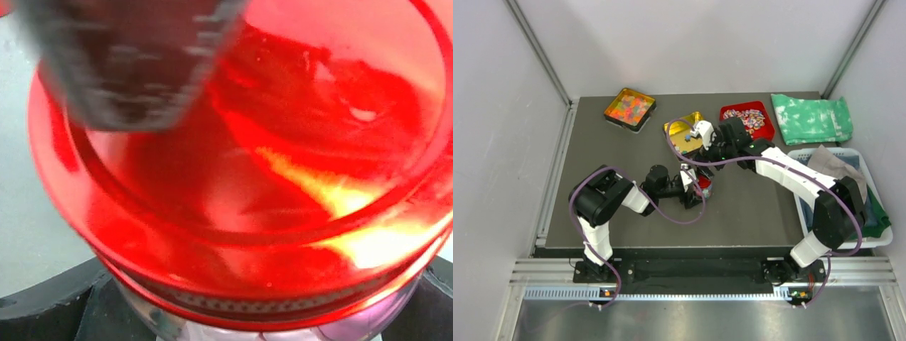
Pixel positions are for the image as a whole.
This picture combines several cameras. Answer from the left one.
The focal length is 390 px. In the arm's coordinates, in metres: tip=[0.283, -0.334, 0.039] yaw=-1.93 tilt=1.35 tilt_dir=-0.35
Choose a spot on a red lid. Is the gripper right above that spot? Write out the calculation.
Red lid: at (271, 130)
Spot straight below the gripper: (268, 231)
Offset right in the picture ≈ 0.008 m
Offset up in the picture ≈ -0.021 m (measured parallel to the ground, though from here the point appears above the landing spot)
Picture right, in the arm's axes = (cos(yaw), sin(yaw)) = (cos(-1.93), sin(-1.93)) = (-0.352, -0.936)
Picture up, in the arm's axes = (-sin(yaw), cos(yaw)) = (0.936, -0.352)
Move = offset right × picture right + offset up × picture up = 0.008 × (-0.352, -0.936) + (-0.021) × (0.936, -0.352) = (-0.022, 0.000) m
New position = tip + move = (0.283, -0.334) + (-0.022, 0.000) = (0.261, -0.334) m
Distance to move = √((-0.022)² + 0.000²) = 0.022 m
Lined up (within 0.02 m)? 0.022 ≥ 0.02, so no
